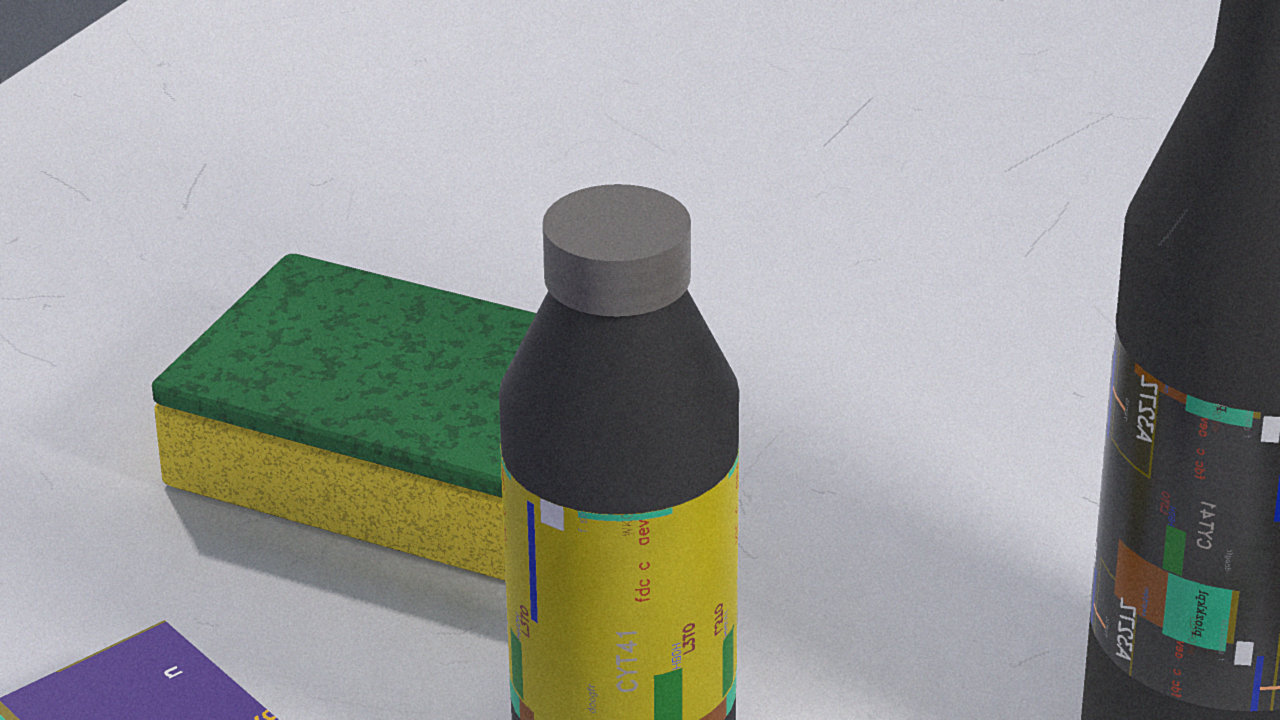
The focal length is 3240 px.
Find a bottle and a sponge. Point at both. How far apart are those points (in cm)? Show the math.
Bottle: pixel (620, 476), depth ≈ 65.8 cm
Sponge: pixel (349, 410), depth ≈ 78.3 cm
Difference across the image ≈ 6.7 cm
Depth difference = 78.3 - 65.8 = 12.5 cm
Straight-line distance = √(difference across the image² + depth difference²) = √(6.7² + 12.5²) = 14.2 cm
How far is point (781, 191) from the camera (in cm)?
92.9
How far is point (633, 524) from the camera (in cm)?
66.5
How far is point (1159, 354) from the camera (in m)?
0.639
